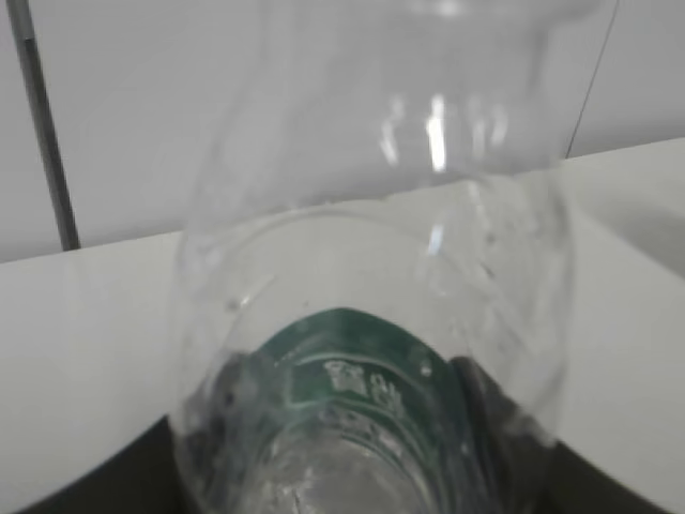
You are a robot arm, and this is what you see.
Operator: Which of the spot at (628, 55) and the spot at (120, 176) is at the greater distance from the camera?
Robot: the spot at (628, 55)
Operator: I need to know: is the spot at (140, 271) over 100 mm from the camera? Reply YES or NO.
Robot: YES
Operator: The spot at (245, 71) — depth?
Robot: 281 mm
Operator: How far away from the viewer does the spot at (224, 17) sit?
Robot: 261 mm
